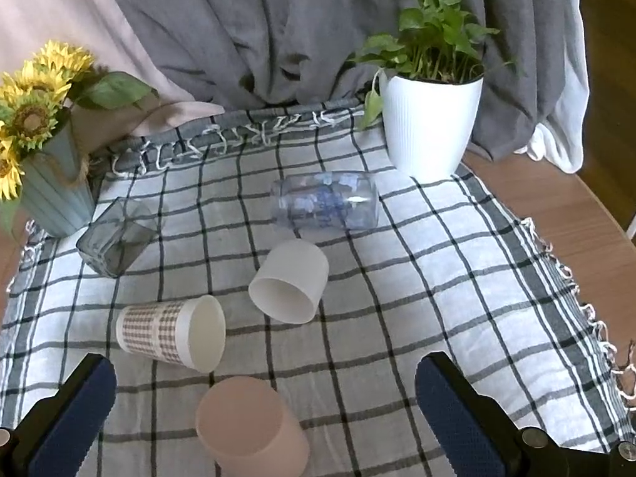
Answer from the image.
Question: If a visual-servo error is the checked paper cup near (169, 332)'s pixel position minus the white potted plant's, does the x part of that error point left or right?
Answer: Left

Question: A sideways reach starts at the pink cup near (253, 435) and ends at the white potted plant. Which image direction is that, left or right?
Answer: Right

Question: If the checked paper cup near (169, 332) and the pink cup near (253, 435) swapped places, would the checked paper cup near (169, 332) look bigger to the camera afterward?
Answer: Yes

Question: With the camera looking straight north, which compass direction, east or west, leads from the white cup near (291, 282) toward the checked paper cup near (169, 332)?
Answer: West

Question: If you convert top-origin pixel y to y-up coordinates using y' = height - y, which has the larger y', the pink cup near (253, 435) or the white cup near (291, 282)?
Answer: The white cup

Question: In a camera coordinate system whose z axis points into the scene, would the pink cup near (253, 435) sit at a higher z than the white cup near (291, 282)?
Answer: No

